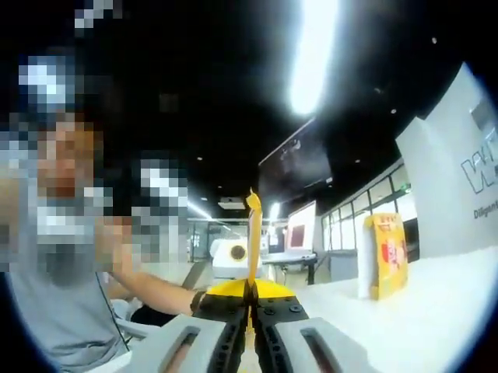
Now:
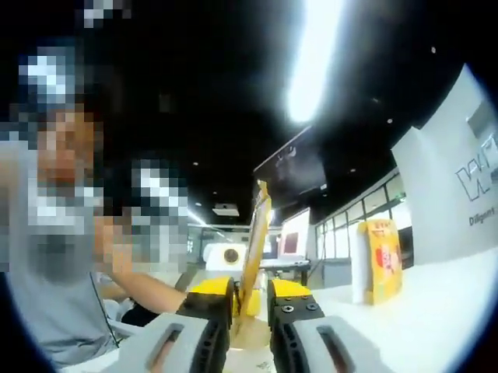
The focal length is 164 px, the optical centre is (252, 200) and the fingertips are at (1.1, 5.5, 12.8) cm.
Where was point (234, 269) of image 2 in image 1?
[241, 266]
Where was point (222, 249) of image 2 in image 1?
[229, 246]
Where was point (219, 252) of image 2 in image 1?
[226, 249]
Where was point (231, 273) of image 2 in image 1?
[238, 270]
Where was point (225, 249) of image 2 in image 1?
[232, 245]
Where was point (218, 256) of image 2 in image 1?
[225, 252]
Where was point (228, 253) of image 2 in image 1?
[235, 250]
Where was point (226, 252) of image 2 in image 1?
[233, 249]
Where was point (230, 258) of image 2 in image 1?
[237, 255]
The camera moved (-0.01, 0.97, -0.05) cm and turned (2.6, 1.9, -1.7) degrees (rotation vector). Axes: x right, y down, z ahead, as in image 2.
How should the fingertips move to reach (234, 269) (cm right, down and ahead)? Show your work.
Match in image 1: (241, 266)
Lens distortion: small
Without the rotation = (241, 266) rotated by (-2.6, -1.9, 1.7) degrees = (233, 275)
Disparity in y = 275 - 269 = 6 px, too small to triangulate
Depth ≈ 24.0 cm
Right of the camera ≈ -2.8 cm
Down from the camera ≈ 10.8 cm
From the fingertips = (right, down, depth) - fingertips = (-2.8, 10.8, 24.0) - (1.1, 5.5, 12.8) = (-3.9, 5.3, 11.2) cm
Would the fingertips close on that exact spot? no
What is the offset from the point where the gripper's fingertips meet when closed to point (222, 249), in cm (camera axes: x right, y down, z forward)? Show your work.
Match in image 1: (229, 246)
Lens distortion: small
Without the rotation = (229, 246) rotated by (-2.6, -1.9, 1.7) degrees = (222, 254)
Disparity in y = 254 - 249 = 5 px, too small to triangulate
Depth ≈ 26.5 cm
Right of the camera ≈ -5.1 cm
Down from the camera ≈ 8.3 cm
From the fingertips = (right, down, depth) - fingertips = (-5.1, 8.3, 26.5) - (1.1, 5.5, 12.8) = (-6.2, 2.8, 13.7) cm
Would the fingertips close on that exact spot? no
